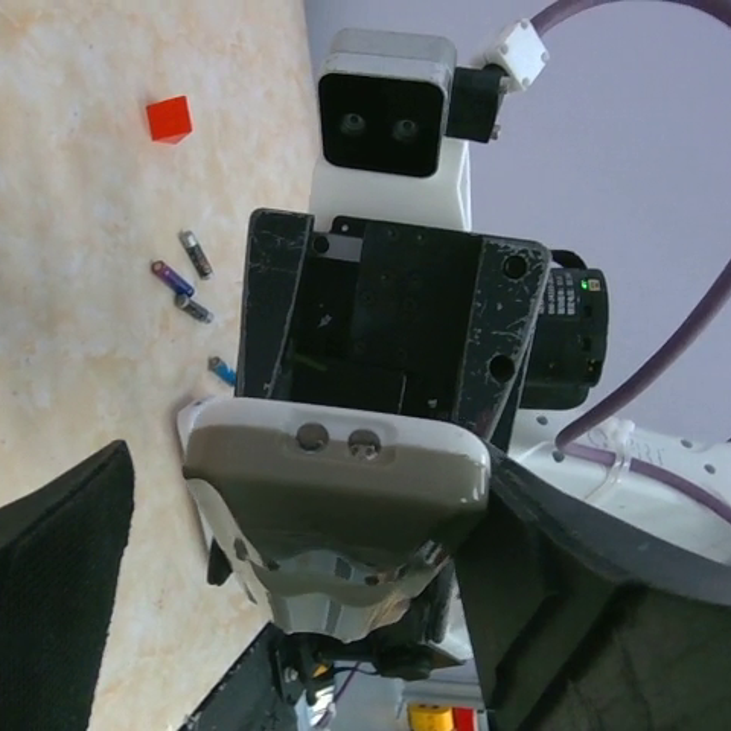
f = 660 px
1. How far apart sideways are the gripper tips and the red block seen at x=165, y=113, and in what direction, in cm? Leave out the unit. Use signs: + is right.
-9.5
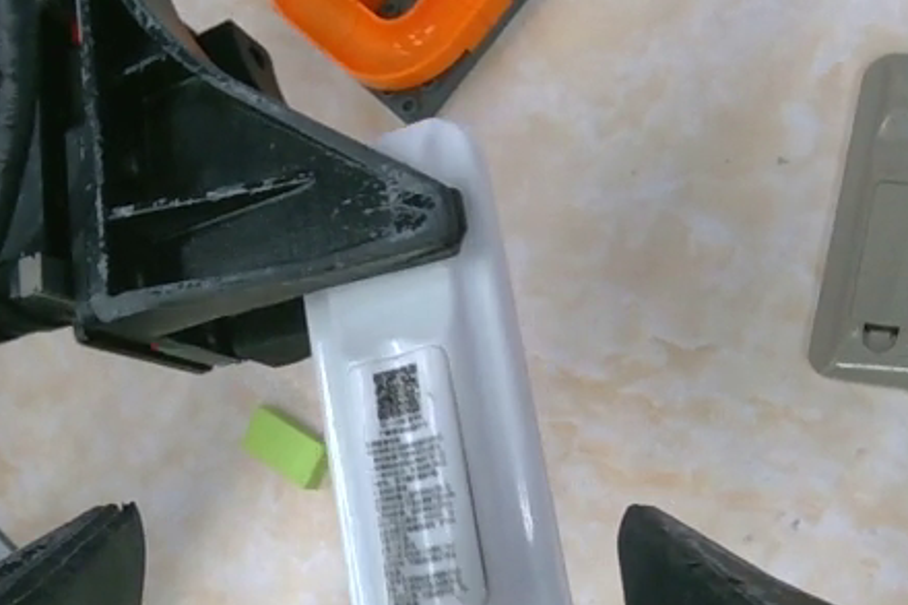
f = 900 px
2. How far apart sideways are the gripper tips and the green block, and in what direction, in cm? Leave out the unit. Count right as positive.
-5.9
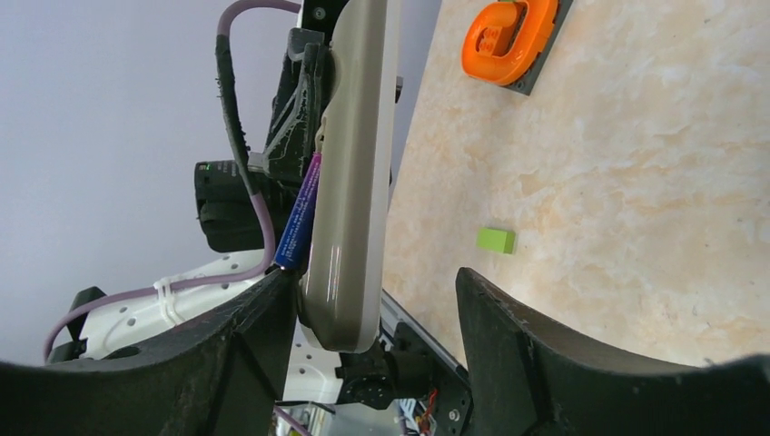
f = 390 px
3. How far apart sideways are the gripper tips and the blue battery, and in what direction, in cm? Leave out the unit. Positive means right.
-2.6
